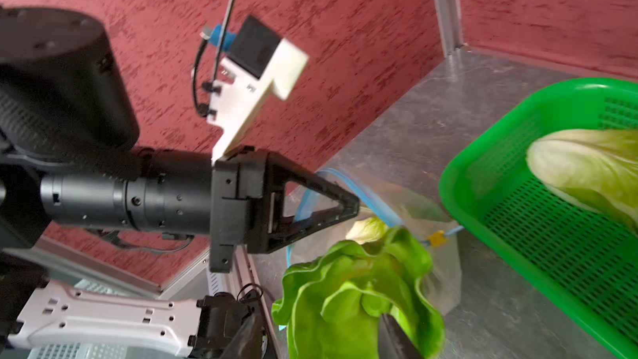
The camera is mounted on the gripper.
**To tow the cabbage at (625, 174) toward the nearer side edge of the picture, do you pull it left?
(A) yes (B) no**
B

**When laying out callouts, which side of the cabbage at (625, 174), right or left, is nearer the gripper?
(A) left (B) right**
A

